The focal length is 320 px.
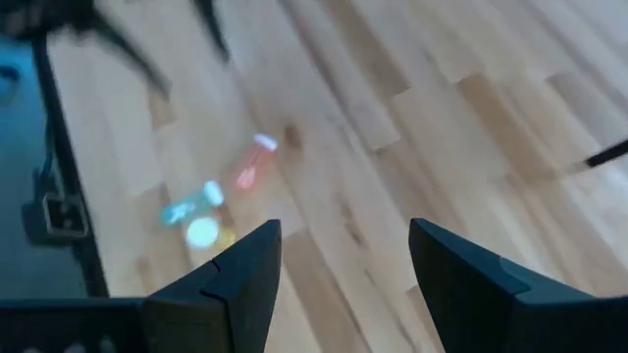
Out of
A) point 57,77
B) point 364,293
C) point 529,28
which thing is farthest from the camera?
point 57,77

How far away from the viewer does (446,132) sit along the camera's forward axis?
356mm

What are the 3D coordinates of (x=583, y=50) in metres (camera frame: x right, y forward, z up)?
(0.308, 0.371, 0.150)

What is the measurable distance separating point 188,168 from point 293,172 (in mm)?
123

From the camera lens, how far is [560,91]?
35.9 cm

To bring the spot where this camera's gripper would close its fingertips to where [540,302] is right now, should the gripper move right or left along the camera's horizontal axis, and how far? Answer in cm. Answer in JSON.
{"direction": "right", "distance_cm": 2.7}

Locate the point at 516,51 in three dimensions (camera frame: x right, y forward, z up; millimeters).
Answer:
(233, 377, 151)

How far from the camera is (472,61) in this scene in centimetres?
37.7

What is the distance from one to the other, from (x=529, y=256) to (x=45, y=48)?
2.146 ft

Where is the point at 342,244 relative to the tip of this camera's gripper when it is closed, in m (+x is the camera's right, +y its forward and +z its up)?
(0.012, 0.222, -0.051)

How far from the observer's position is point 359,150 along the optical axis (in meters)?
0.358

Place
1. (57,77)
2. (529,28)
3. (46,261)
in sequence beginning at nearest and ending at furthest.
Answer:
(46,261) → (529,28) → (57,77)

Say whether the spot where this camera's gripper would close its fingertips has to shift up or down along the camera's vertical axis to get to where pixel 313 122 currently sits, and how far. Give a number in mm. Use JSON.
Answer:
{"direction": "up", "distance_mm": 83}

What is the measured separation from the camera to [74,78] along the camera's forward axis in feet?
1.368

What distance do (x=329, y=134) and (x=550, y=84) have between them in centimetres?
26.1

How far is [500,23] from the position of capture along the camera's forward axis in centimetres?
38.9

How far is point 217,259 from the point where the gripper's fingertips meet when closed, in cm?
4.9

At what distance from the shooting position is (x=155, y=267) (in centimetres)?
33.8

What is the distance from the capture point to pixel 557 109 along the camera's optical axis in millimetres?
354

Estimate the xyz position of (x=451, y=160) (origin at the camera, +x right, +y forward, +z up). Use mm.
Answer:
(142, 347, 19)

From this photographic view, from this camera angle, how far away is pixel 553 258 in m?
0.313

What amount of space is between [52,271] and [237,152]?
23.8 centimetres

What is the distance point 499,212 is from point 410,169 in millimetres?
100

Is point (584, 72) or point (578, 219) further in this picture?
point (584, 72)

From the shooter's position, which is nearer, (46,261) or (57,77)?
(46,261)

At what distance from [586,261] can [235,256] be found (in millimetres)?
370

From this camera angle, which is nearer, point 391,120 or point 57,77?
point 391,120
